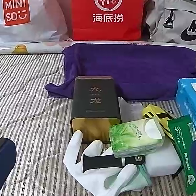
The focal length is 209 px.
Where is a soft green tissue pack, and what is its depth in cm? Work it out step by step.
Location: (135, 137)
Endpoints: (110, 144), (164, 132)
Size in pixels = sqrt((164 - 110)^2 + (144 - 132)^2) = 55 px
Actual size: about 7.8 cm
Distance from the camera = focal length * actual size / size in pixels = 209 * 7.8 / 55 = 29.6 cm
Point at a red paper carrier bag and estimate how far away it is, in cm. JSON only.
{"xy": [107, 4], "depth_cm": 61.0}
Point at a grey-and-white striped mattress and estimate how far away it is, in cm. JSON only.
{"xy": [12, 102], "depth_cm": 42.9}
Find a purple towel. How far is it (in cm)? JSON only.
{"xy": [130, 70], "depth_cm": 54.1}
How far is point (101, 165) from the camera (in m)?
0.290
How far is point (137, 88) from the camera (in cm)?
43.3
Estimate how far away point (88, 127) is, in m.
0.326
